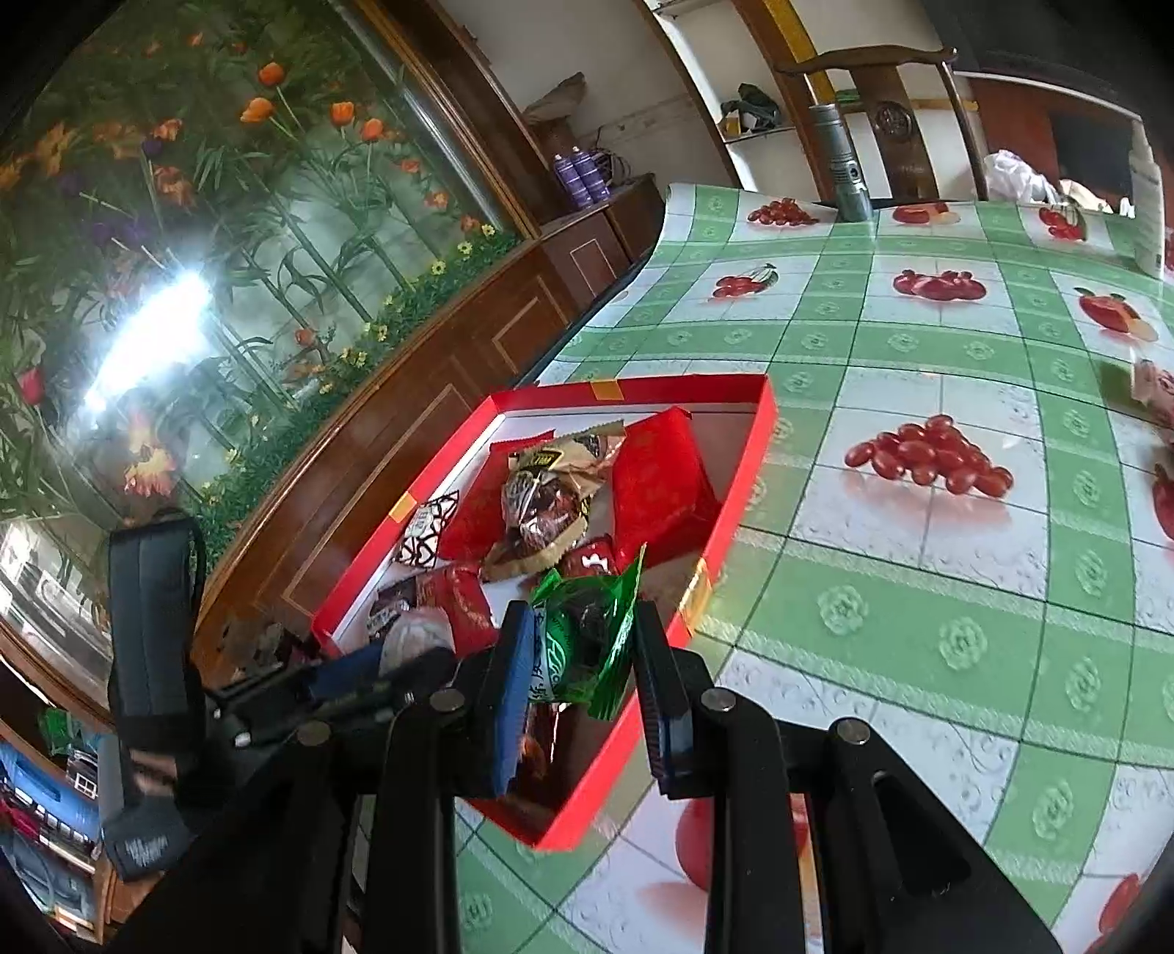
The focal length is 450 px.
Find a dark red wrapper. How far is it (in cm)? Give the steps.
Position in the image: (666, 505)
Edges: (613, 503), (704, 472)
Span in the image = sqrt((704 - 613)^2 + (503 - 472)^2) = 96 px
Physical span: about 5.2 cm
Distance from the camera = focal length * physical span / span in the image = 450 * 5.2 / 96 = 24.4 cm
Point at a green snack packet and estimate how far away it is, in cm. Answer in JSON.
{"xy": [585, 614], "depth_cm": 11.4}
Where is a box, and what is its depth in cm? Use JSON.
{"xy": [731, 409], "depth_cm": 26.6}
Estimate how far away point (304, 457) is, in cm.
86.0
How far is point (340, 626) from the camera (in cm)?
31.4
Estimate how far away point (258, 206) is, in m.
0.716
